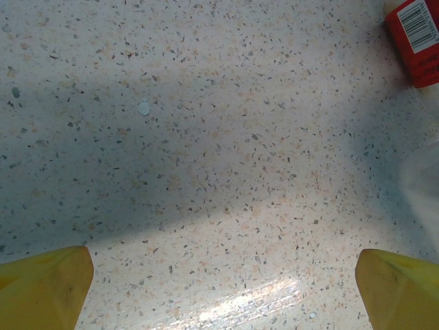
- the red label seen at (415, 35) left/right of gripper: right
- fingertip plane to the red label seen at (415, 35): 16.4 centimetres
